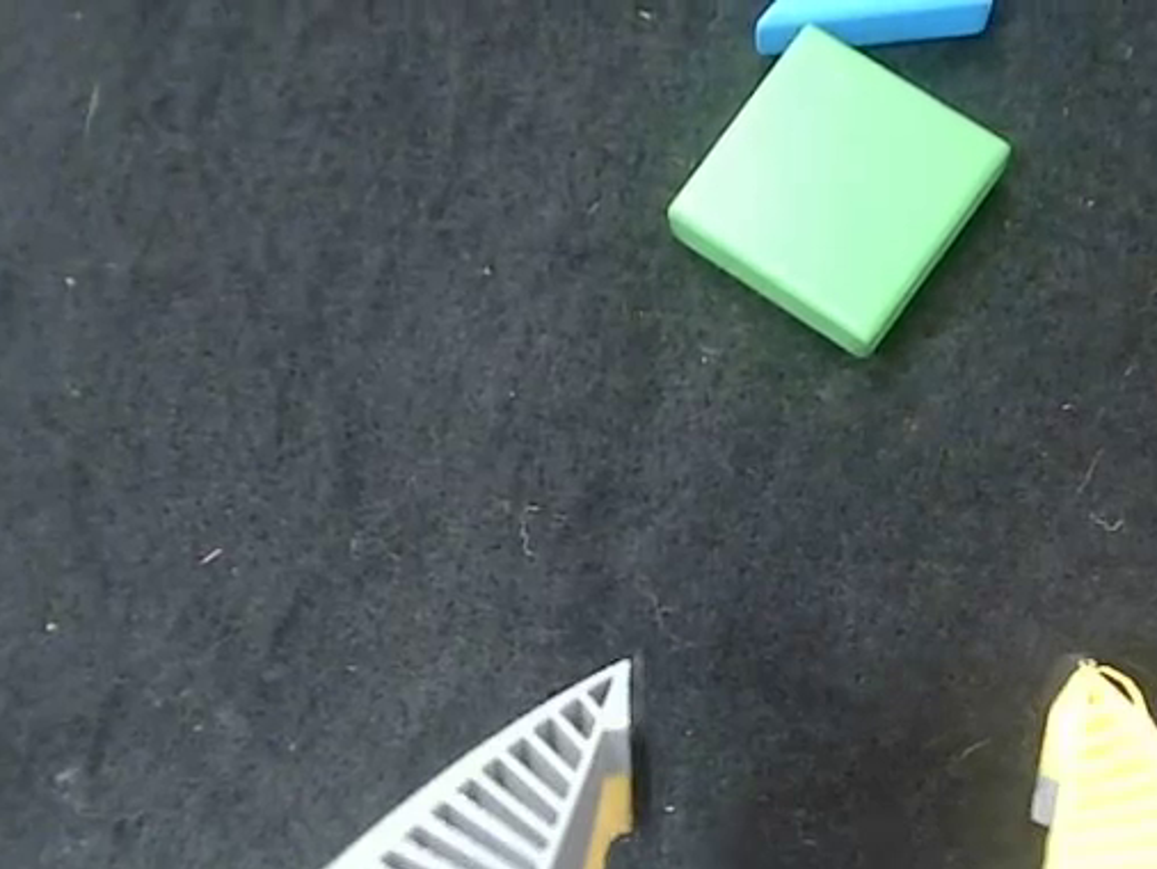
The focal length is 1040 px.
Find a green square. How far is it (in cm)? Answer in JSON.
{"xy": [844, 177], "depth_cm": 14.9}
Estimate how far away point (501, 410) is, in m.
0.157
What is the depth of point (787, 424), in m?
0.152
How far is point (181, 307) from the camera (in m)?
0.166
